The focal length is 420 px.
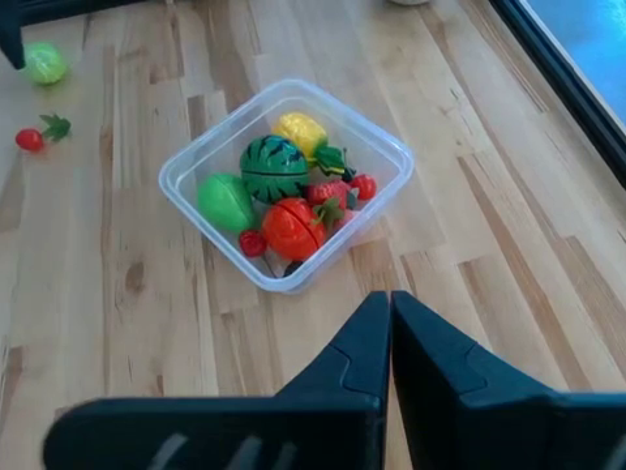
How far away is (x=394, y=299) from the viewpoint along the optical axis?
99 mm

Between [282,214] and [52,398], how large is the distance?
23.9 centimetres

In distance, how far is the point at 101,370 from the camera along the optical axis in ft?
1.214

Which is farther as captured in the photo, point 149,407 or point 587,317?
point 587,317

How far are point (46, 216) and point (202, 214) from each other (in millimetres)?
177

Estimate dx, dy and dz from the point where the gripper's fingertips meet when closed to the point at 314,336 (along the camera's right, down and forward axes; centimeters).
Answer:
(-1.8, 6.6, 25.2)

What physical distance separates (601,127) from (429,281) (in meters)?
0.243

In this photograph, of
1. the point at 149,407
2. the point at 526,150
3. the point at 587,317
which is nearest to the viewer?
the point at 149,407

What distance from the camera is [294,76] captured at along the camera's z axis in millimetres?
510

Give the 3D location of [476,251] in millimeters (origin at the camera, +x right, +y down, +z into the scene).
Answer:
(149, 15, 376)

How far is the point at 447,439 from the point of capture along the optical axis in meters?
0.061

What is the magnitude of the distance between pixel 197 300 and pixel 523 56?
44.8 centimetres

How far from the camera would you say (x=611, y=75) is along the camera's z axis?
1453 millimetres

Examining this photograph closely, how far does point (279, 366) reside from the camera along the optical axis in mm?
352

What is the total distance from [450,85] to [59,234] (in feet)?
1.439

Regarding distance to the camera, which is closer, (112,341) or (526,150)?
(112,341)

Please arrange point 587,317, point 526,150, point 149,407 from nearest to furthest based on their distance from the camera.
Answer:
point 149,407 < point 587,317 < point 526,150

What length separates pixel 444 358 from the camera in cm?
6.9

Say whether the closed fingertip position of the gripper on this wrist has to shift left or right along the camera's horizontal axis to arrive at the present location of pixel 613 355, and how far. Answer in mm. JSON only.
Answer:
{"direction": "right", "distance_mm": 221}

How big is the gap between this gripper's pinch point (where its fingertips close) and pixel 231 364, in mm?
279

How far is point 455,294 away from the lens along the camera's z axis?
0.361 metres

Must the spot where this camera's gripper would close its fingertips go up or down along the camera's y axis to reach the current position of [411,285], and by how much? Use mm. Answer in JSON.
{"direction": "down", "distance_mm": 25}

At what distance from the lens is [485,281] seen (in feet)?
1.188

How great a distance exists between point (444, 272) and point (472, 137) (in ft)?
0.518

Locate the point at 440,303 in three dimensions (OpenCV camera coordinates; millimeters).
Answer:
(109, 59, 359)

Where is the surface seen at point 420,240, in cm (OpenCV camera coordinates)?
(10.0, 0.5, 38.8)

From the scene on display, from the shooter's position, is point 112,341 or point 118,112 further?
point 118,112
